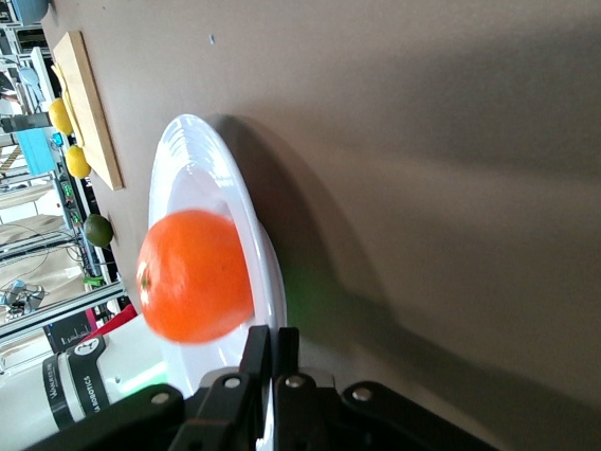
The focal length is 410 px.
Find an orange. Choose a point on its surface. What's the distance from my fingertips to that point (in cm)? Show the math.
Where the fingertips would meet: at (274, 347), depth ≈ 16.4 cm
Orange: at (192, 271), depth ≈ 18.9 cm
Forward = object depth - fingertip depth = 18.9 - 16.4 = 2.5 cm
Right of the fingertips ≈ -4.0 cm
Down from the fingertips ≈ -2.6 cm
Straight-line distance = √(forward² + right² + down²) = √(2.5² + (-4.0)² + (-2.6)²) = 5.4 cm
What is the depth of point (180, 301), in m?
0.189
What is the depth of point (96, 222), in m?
1.052
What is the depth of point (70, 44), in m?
0.597
